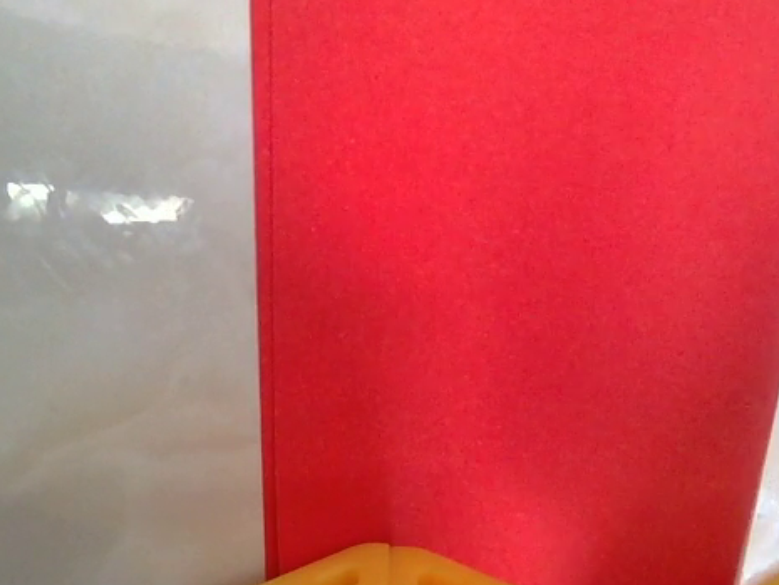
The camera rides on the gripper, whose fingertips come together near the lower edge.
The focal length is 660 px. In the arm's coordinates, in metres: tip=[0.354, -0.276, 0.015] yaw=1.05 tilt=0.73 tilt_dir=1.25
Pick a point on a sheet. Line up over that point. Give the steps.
Sheet: pixel (530, 265)
Going straight down, the gripper lands at: (386, 575)
Gap right in the image ~ 0.027 m
Gap up in the image ~ 0.042 m
Image right, in the arm's axes = (cos(yaw), sin(yaw)) = (cos(1.05), sin(1.05)) = (0.498, 0.867)
Image up, in the arm's axes = (-sin(yaw), cos(yaw)) = (-0.867, 0.498)
Move = gap right * image right + gap up * image up = 0.027 * (0.498, 0.867) + 0.042 * (-0.867, 0.498) = (-0.023, 0.044) m
New position = tip + move = (0.354, -0.276) + (-0.023, 0.044) = (0.331, -0.232) m
Distance to move = sqrt((-0.023)**2 + 0.044**2) = 0.050 m
Already lined up (within 0.02 m)? 0.050 >= 0.02, so no
